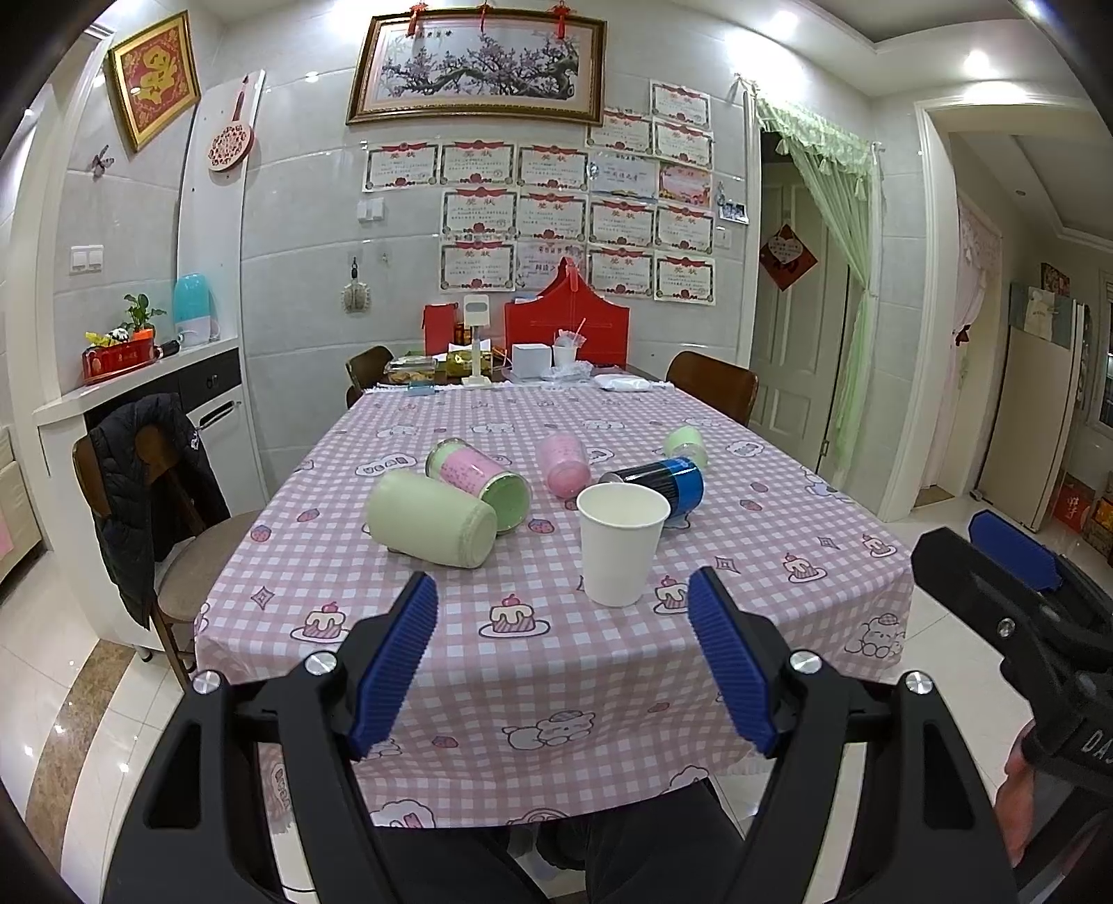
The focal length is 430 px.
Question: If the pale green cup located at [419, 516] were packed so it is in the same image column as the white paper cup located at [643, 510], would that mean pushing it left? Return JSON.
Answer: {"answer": "no"}

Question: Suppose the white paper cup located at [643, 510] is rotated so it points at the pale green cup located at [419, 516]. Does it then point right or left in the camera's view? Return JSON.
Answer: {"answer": "left"}

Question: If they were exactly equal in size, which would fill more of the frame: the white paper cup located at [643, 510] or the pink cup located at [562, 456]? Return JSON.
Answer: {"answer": "the white paper cup"}

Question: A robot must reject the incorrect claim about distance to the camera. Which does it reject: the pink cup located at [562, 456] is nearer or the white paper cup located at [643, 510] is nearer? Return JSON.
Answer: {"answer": "the pink cup is nearer"}

